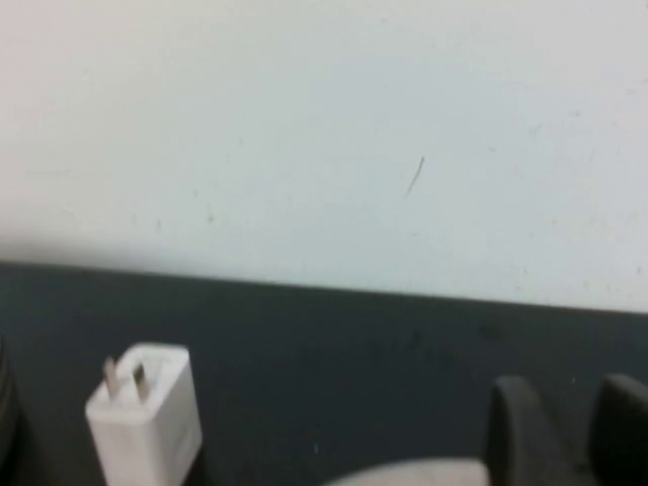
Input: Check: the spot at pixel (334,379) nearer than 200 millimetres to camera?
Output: no
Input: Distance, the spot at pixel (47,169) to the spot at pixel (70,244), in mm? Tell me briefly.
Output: About 56 millimetres apart.
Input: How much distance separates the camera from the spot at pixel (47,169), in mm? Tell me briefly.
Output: Estimated at 422 millimetres.
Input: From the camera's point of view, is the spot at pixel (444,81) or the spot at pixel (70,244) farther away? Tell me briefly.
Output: The spot at pixel (70,244).
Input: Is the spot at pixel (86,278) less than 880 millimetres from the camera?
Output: yes
